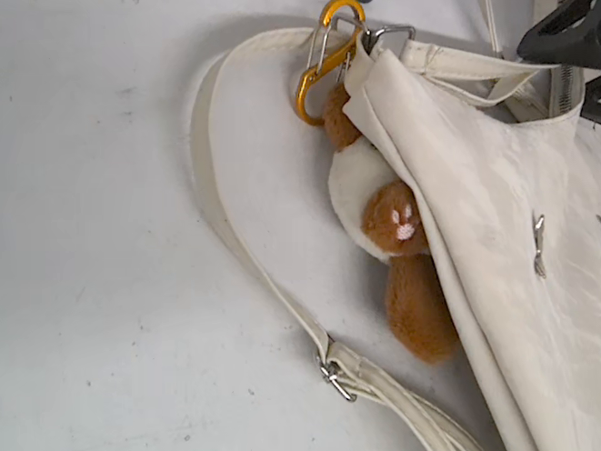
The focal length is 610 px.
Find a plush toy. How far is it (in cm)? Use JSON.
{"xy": [373, 198], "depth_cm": 23.3}
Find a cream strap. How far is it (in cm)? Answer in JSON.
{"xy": [361, 380], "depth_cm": 24.5}
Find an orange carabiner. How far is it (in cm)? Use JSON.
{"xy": [318, 62], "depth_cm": 25.3}
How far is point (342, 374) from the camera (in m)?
0.243
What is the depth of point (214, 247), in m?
0.225
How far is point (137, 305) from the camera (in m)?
0.207
